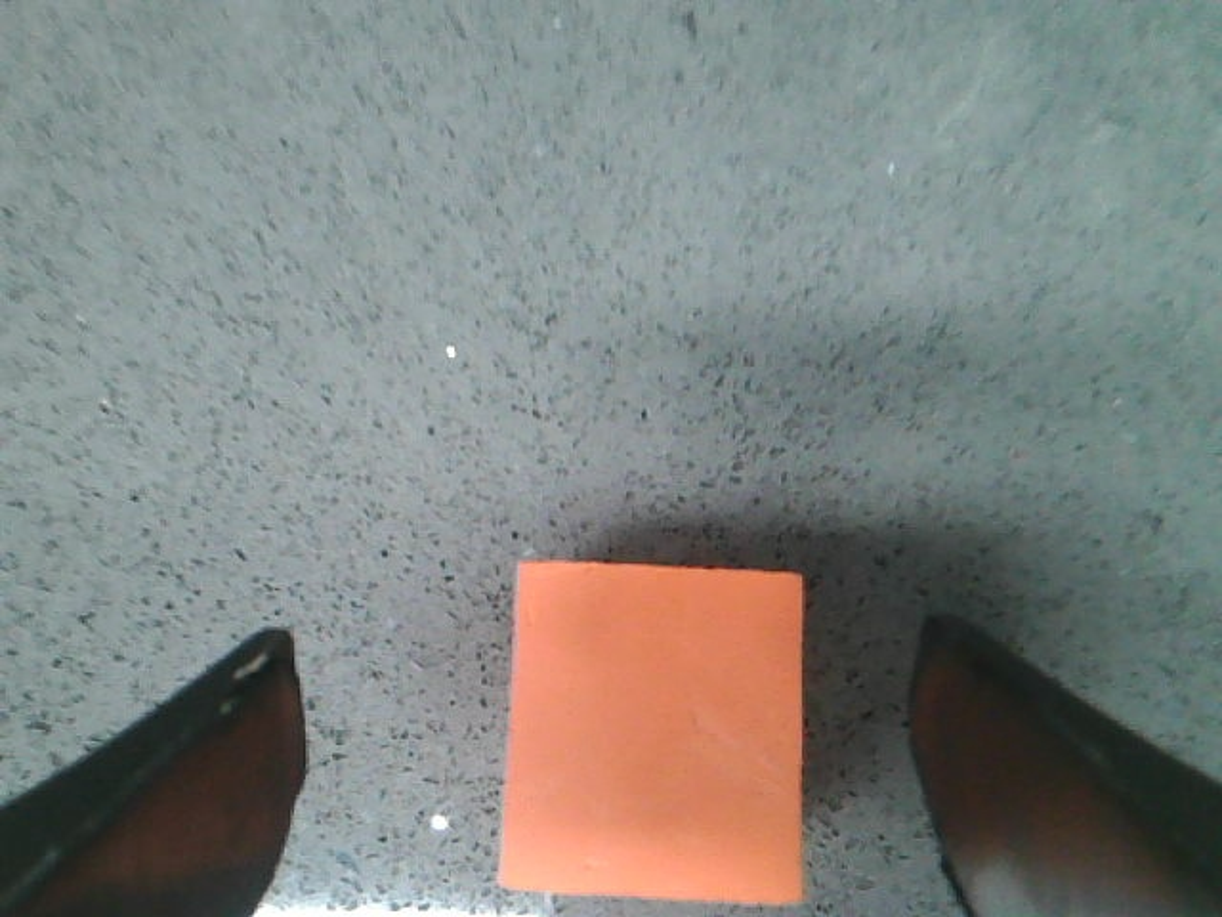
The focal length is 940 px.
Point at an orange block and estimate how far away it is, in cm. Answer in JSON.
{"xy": [655, 774], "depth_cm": 18.3}
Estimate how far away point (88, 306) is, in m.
0.271
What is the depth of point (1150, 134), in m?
0.293
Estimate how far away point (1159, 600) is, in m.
0.256
